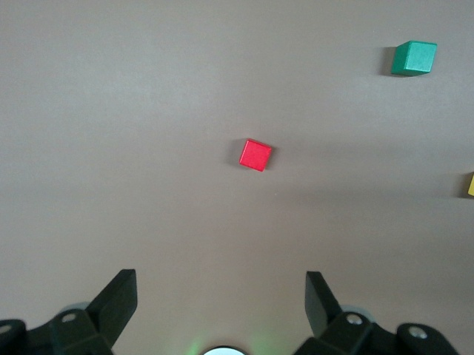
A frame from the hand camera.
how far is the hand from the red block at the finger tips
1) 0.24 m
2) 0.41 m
2) 0.41 m

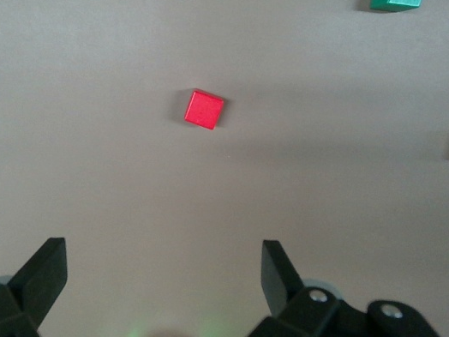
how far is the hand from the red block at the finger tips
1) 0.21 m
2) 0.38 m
2) 0.38 m

